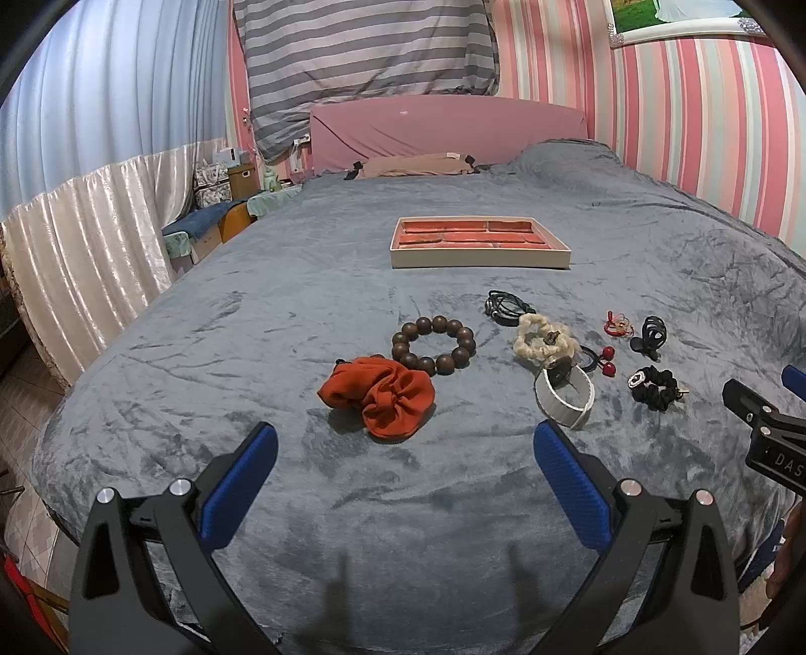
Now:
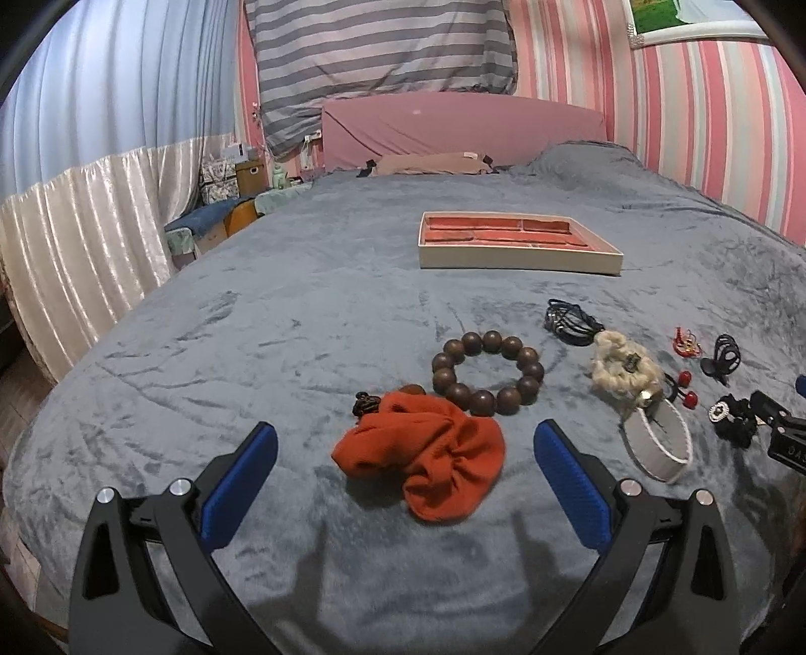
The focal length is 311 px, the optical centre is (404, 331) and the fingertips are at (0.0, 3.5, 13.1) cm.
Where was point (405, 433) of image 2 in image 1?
[361, 374]
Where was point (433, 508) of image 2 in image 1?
[382, 428]
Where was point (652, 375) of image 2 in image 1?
[564, 347]
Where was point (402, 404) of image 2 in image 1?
[364, 361]
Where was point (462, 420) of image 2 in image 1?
[404, 373]
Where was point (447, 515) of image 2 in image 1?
[391, 433]
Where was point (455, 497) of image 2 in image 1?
[397, 421]
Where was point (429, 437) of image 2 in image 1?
[376, 377]
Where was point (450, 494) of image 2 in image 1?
[393, 419]
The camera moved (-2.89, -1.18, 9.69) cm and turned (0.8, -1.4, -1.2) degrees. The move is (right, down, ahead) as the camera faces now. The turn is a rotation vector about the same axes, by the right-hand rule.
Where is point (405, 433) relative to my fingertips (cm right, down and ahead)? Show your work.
In image 1: (361, 374)
Lens distortion: small
Corrected for the turn = (361, 374) rotated by (-0.8, 1.4, 1.2) degrees = (368, 377)
Disparity in y = 377 - 433 = -56 px
Pixels from centre = 377 - 331 = 46 px
Depth = (focal length · move down - pixels from centre · move ahead) / disparity = (311 · (-1.18) - 46 · 9.69) / (-56) = (-366.98 - 445.74) / (-56) = -812.72 / (-56) = 14.5 cm
Right of the camera ≈ 0.0 cm
Down from the camera ≈ 5.0 cm
From the fingertips = (right, down, depth) - fingertips = (0.0, 5.0, 14.5) - (0.0, 3.5, 13.1) = (0.0, 1.5, 1.4) cm
Is that point where the fingertips would close? no
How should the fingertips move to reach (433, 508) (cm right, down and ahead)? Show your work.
In image 1: (382, 428)
Lens distortion: too large to triangulate
Estimated depth ≈ 14.5 cm
Right of the camera ≈ 1.5 cm
Down from the camera ≈ 9.4 cm
From the fingertips = (right, down, depth) - fingertips = (1.5, 9.4, 14.5) - (0.0, 3.5, 13.1) = (1.5, 5.9, 1.4) cm
Is that point where the fingertips would close? no
